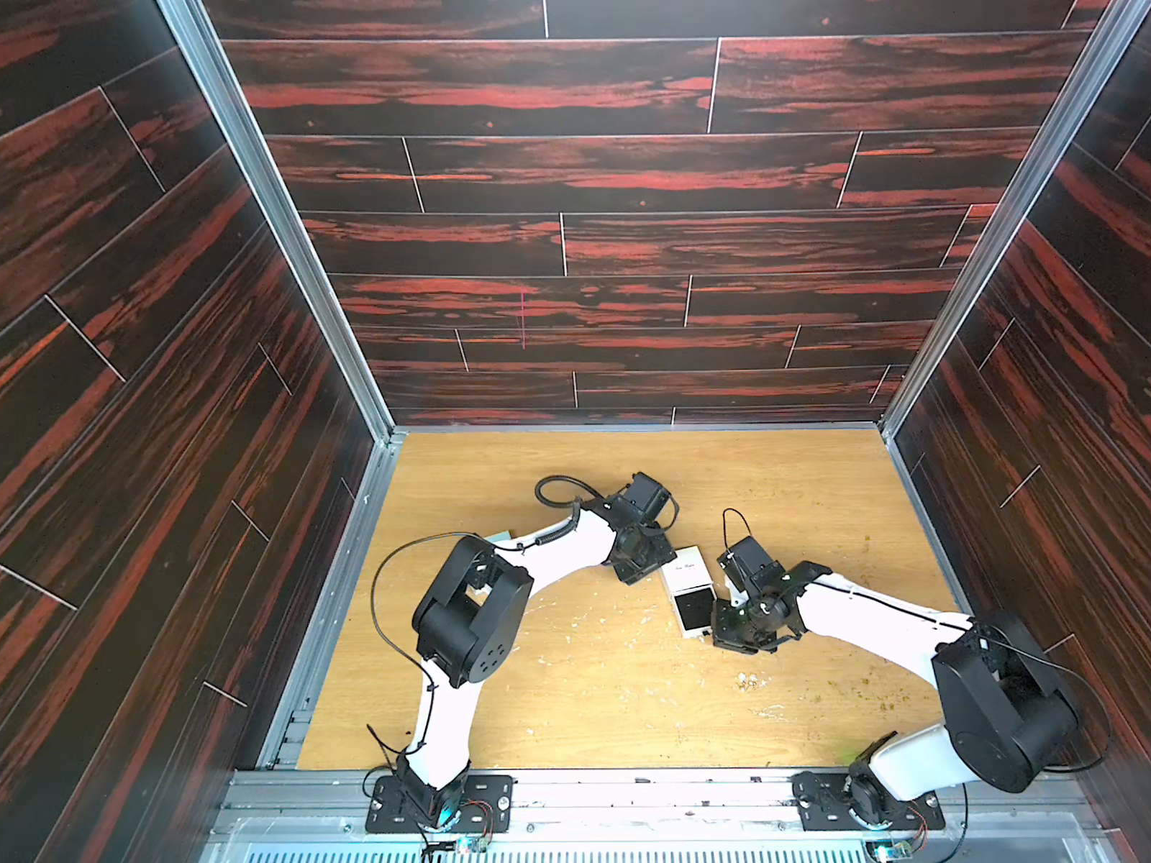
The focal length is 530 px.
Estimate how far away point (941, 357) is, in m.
1.068
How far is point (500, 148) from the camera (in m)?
0.786
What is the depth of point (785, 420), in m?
1.236
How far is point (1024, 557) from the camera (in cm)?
85.8
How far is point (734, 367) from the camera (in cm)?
110.4
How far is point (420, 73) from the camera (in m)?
0.715
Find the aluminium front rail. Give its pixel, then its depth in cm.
(664, 817), 74.9 cm
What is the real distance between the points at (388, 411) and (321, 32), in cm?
69.1
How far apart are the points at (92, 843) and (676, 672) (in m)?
0.740
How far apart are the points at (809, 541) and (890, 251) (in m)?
0.540
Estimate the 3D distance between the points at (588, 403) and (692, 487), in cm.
30.5
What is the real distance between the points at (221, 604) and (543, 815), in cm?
54.7
